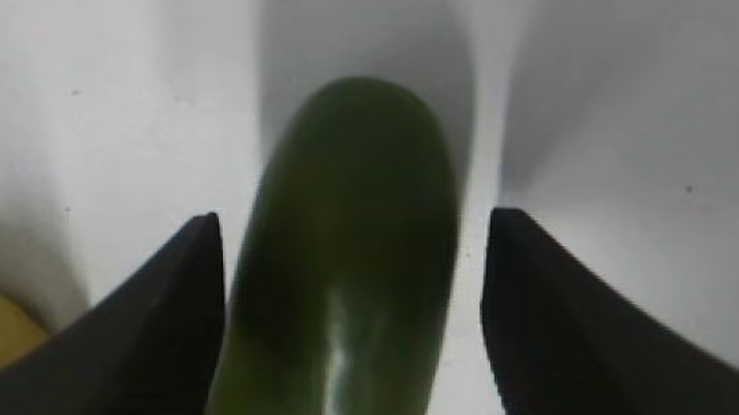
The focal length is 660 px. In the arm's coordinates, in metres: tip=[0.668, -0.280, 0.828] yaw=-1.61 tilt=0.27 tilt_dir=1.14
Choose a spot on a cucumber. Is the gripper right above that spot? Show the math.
Cucumber: pixel (323, 379)
Going straight down, the gripper lands at: (352, 256)
Error right in the image ≈ -0.002 m
Error up in the image ≈ -0.017 m
Image right, in the arm's axes = (cos(yaw), sin(yaw)) = (cos(-1.61), sin(-1.61)) = (-0.039, -0.999)
Image up, in the arm's axes = (-sin(yaw), cos(yaw)) = (0.999, -0.039)
Move = error right × image right + error up × image up = -0.002 × (-0.039, -0.999) + (-0.017) × (0.999, -0.039) = (-0.017, 0.003) m
Target = tip + move = (0.668, -0.280) + (-0.017, 0.003) = (0.651, -0.277) m
Distance to move = √((-0.017)² + 0.003²) = 0.017 m
Lined up (within 0.02 m)? 0.017 < 0.02, so yes
